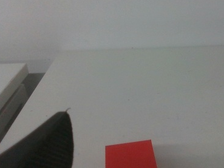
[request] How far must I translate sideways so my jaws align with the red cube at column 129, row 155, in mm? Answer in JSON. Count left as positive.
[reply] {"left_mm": 22}
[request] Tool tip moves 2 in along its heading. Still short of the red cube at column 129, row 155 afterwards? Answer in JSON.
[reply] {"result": true}
